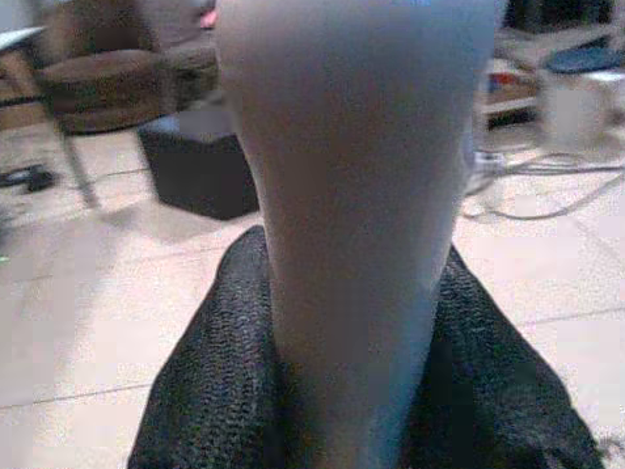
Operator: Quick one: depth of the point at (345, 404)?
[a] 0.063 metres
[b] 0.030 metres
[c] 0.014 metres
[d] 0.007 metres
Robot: a
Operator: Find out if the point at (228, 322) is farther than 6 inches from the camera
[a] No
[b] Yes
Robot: a
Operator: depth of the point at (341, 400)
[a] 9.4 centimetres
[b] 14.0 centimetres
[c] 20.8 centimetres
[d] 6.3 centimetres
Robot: d
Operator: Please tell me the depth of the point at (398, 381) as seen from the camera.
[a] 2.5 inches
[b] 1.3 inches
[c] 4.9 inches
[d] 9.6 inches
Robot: a
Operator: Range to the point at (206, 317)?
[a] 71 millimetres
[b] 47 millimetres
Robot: a
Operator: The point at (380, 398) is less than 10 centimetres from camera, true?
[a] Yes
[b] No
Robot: a
